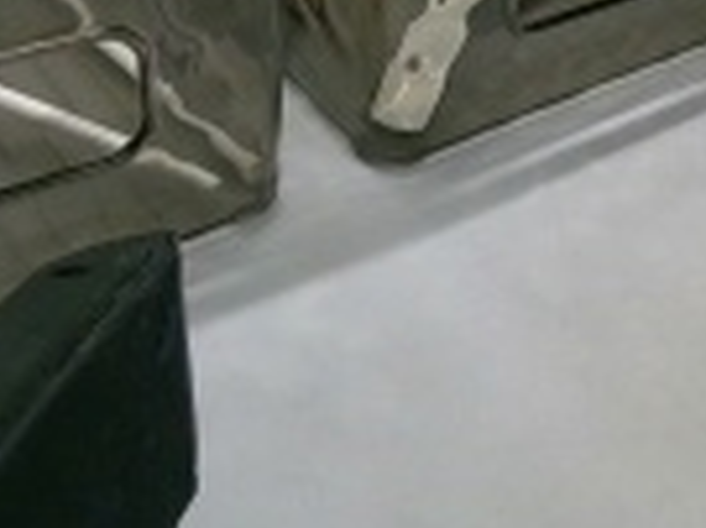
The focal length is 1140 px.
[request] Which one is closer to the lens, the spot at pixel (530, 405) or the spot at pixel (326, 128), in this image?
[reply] The spot at pixel (530, 405).
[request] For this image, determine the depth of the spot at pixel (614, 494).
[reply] 22.0 cm.
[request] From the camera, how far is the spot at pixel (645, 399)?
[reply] 23.8 cm.
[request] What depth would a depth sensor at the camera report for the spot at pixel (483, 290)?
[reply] 25.9 cm.
